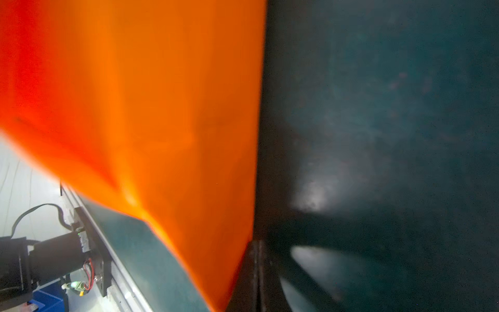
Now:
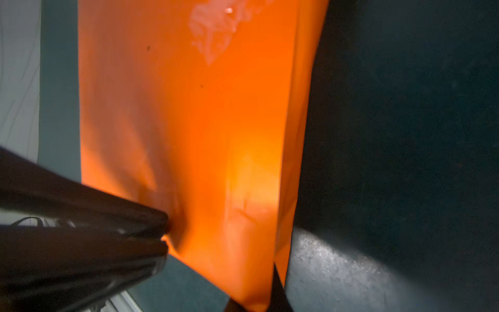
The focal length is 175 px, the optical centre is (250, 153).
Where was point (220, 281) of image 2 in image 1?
moved
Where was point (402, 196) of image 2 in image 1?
[389, 44]
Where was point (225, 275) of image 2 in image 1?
moved
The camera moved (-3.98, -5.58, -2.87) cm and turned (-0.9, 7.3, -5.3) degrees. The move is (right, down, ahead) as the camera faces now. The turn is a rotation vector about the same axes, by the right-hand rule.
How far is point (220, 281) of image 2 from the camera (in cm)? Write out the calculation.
Same point in image 1: it moved, so can't triangulate
Depth by eye ≈ 7.0 cm
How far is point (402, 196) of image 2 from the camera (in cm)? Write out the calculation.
Same point in image 1: (389, 44)
Lens distortion: small, but non-square pixels can throw off triangulation
Depth by eye ≈ 9.8 cm
